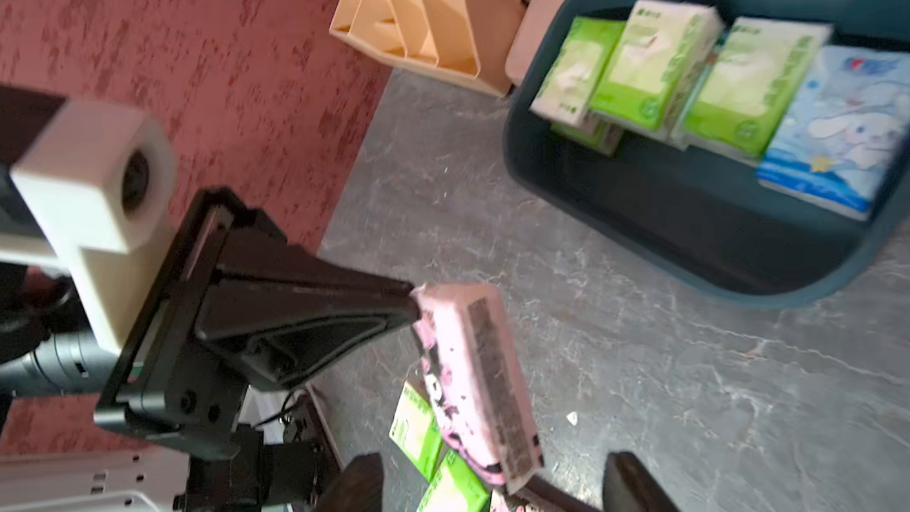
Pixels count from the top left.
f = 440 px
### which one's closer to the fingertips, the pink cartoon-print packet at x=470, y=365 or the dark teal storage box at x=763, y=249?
The pink cartoon-print packet.

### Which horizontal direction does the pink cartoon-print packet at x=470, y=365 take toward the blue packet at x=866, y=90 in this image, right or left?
Right.

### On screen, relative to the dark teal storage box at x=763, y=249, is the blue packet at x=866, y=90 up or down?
Up.

